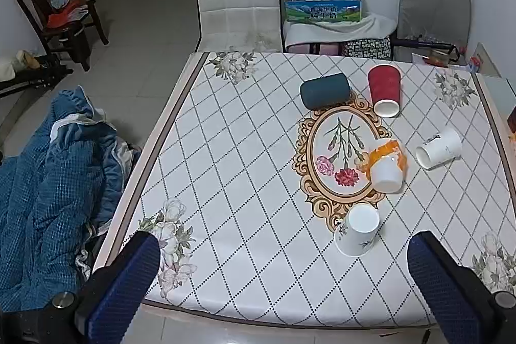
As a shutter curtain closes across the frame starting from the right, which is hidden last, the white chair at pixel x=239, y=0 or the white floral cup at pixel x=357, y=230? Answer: the white chair
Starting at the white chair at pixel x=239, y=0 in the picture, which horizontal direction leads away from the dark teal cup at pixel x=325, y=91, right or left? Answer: left
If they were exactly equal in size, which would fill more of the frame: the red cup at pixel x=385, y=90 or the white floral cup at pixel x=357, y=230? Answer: the white floral cup
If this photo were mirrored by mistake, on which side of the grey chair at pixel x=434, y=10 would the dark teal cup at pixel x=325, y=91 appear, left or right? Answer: right
